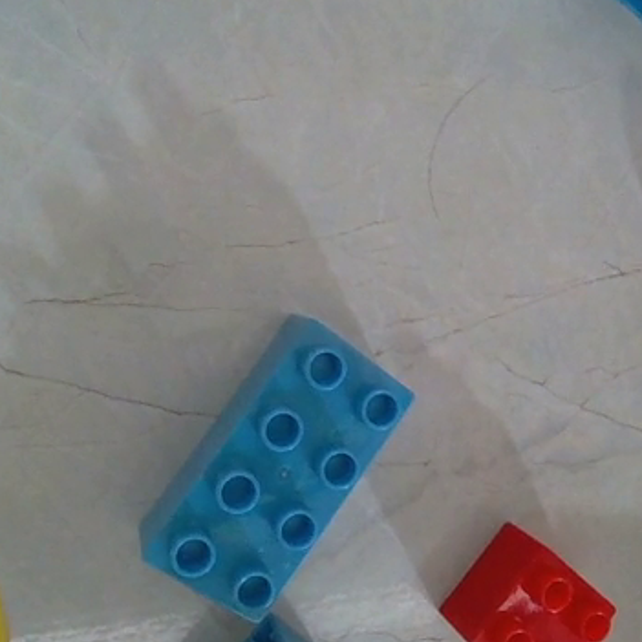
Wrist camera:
If a gradient fades the image to black at its top edge, which of the small red brick located at (529,609) or the blue brick located at (280,485) would be dimmed more?

The blue brick.

In image pixel coordinates, with x growing rightward, does the small red brick located at (529,609) have a larger x value than the blue brick located at (280,485)?

Yes.

Which way, right or left, is the wrong direction to pan the camera to centre the small red brick located at (529,609)?

Left.

